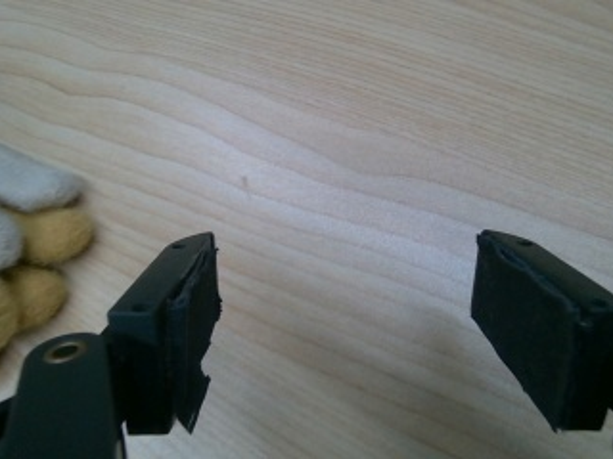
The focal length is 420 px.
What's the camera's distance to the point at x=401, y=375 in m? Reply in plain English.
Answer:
The point at x=401, y=375 has a depth from the camera of 0.119 m.
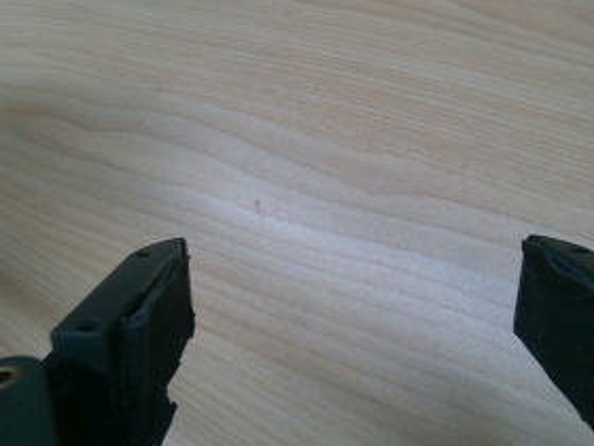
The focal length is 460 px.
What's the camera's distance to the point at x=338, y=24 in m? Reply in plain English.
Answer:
The point at x=338, y=24 has a depth from the camera of 0.218 m.
